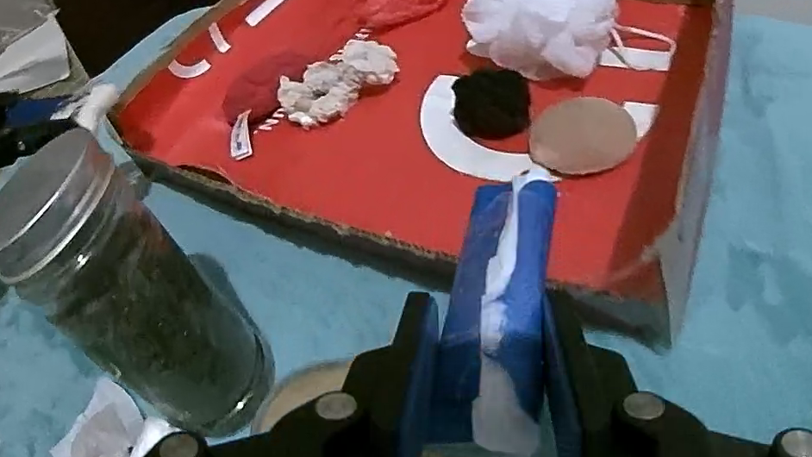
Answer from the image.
Input: Would the metal lid at (55, 187) need a longer hook than the black pompom at (491, 102) to pull it in to the camera?
Output: No.
Input: Is it wrong to say the black pompom at (491, 102) isn't to the left of the metal lid at (55, 187)?
Output: No.
Input: Sweeping across the image from its right edge, which of the black pompom at (491, 102) or the metal lid at (55, 187) would the gripper draw level with first?
Output: The black pompom.
Input: If this were one lens of a stereo pair, which would show the larger disparity between left and right images: the black pompom at (491, 102) or the metal lid at (55, 187)?
Output: The metal lid.
Input: If the image is revealed gradually from the bottom up, which of the black pompom at (491, 102) or the metal lid at (55, 187) appears first?
Output: The metal lid.
